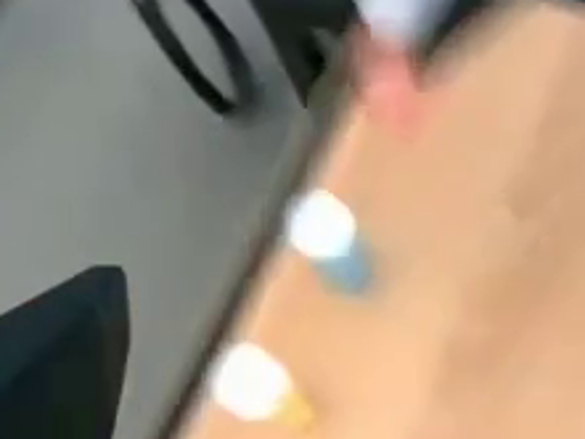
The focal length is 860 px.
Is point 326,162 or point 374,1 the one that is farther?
point 326,162

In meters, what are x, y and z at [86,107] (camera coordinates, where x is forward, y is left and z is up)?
(1.608, 0.387, 0.213)

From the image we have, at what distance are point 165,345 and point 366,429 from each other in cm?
105.2

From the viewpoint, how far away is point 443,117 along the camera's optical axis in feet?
1.41

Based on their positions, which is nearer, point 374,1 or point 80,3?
point 374,1

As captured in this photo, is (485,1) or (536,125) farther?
(536,125)

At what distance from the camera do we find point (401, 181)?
42.3 cm

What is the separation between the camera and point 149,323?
1.42 m

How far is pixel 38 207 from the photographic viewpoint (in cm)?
155.2

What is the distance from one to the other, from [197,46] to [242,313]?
3.776 feet

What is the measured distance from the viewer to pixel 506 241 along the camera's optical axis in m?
0.40

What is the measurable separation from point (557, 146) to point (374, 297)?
0.11 metres

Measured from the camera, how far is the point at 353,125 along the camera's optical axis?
0.44 m

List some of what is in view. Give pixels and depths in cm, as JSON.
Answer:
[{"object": "white-capped bottle", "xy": [393, 19], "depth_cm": 24.6}]

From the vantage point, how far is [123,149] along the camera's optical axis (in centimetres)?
155.2

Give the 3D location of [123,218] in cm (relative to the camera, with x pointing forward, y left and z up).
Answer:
(150.3, 29.4, 0.4)

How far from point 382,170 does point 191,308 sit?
1.02 m

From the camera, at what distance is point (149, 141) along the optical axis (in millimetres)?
1546
